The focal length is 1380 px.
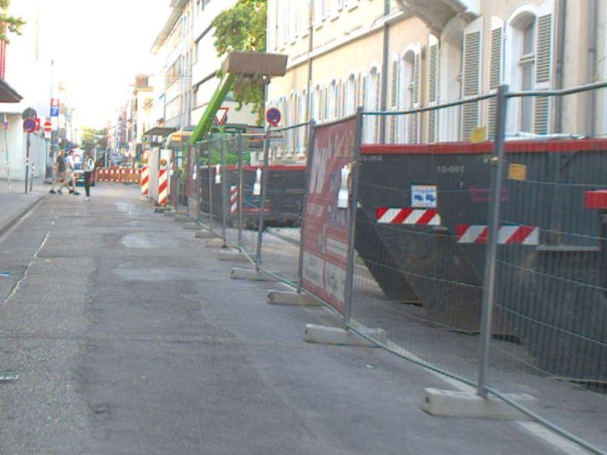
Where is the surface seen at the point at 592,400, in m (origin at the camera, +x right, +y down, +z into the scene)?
(2.02, 1.16, 10.19)

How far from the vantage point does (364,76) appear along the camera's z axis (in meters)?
36.9

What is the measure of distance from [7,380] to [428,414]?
2.95 metres

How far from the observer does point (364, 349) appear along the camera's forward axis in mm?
12095

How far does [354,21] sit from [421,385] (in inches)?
1140

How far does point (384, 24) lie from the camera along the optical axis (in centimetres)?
3385

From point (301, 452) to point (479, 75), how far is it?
752 inches

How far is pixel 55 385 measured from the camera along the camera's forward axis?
943cm

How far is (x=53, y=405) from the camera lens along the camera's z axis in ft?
28.0

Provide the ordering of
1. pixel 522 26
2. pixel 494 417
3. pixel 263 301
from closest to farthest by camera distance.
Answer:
pixel 494 417, pixel 263 301, pixel 522 26

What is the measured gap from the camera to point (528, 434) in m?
8.33

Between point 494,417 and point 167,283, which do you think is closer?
point 494,417

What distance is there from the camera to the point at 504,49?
2432 centimetres

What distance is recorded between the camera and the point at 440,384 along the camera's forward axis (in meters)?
10.3

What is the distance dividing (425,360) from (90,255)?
12728 mm

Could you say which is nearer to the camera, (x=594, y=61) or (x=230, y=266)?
(x=594, y=61)

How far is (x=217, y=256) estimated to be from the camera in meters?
24.0

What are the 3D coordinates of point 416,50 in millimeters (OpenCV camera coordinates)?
(2477, -3752, 31014)

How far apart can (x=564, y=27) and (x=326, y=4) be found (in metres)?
21.9

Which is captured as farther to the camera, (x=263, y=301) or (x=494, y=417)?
(x=263, y=301)

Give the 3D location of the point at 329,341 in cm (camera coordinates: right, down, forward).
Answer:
(22, 94, 1232)

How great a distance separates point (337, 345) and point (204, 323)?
1.55m

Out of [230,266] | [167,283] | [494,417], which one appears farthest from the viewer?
[230,266]
